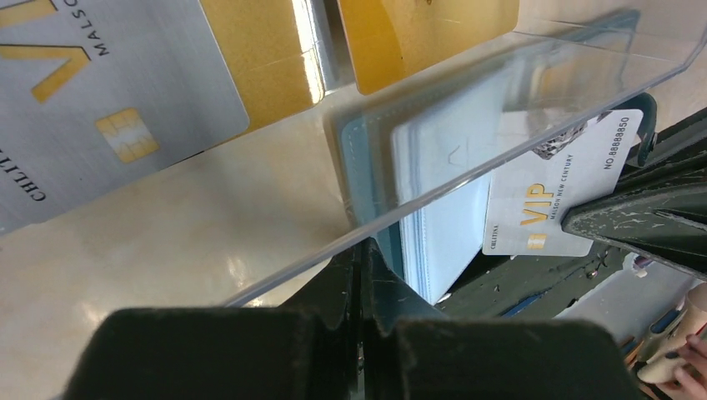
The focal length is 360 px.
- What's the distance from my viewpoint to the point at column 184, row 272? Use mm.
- 119 mm
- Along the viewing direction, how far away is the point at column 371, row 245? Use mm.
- 130 mm
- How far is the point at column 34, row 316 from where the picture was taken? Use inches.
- 4.0 in
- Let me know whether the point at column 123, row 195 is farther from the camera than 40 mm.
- Yes
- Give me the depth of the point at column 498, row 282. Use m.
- 0.239 m
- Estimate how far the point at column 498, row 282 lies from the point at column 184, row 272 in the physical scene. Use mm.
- 195 mm
